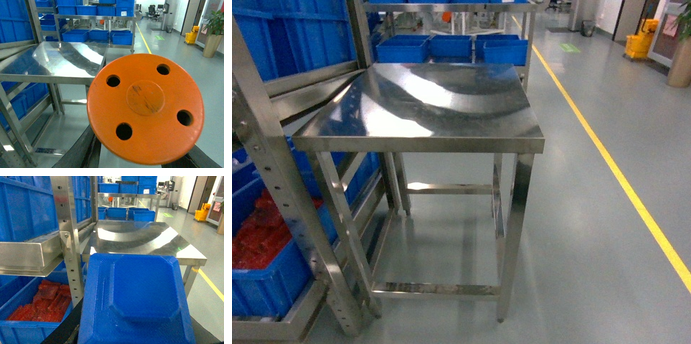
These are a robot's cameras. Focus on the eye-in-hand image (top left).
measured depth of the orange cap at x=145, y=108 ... 7.3 centimetres
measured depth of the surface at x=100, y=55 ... 90.5 centimetres
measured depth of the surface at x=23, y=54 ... 87.3 centimetres
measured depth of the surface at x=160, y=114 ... 7.2 centimetres
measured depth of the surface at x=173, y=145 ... 6.7 centimetres
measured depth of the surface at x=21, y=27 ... 101.0 centimetres
